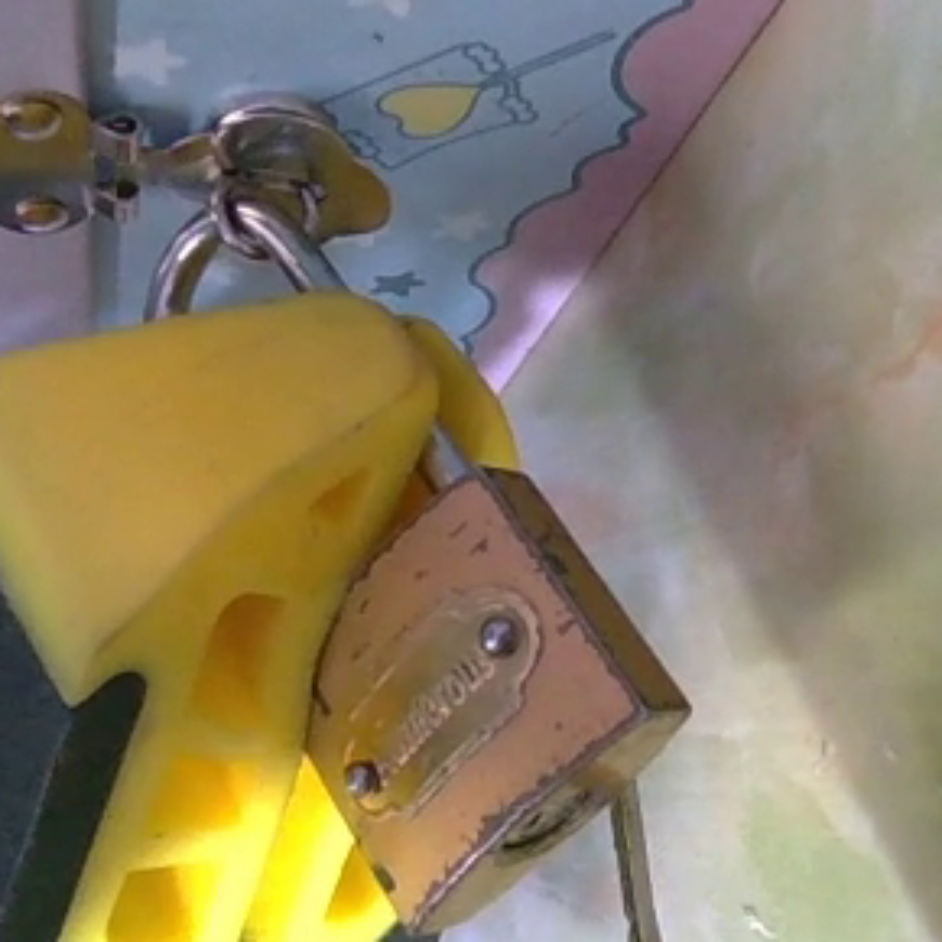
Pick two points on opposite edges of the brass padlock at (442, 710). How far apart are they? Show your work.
True size ≈ 2.9 cm
Opposite edges: (332, 788), (608, 594)
Size in pixels = √((608 − 332)² + (788 − 594)²) = 337 px
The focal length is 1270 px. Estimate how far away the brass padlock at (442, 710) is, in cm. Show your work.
Distance = focal length × true size / size in pixels = 1270 × 2.9 / 337 = 10.9 cm
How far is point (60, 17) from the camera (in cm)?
10.8
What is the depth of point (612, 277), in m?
0.157
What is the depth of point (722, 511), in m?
0.134
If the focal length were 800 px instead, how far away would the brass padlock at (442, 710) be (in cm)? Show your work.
Distance = focal length × true size / size in pixels = 800 × 2.9 / 337 = 6.9 cm
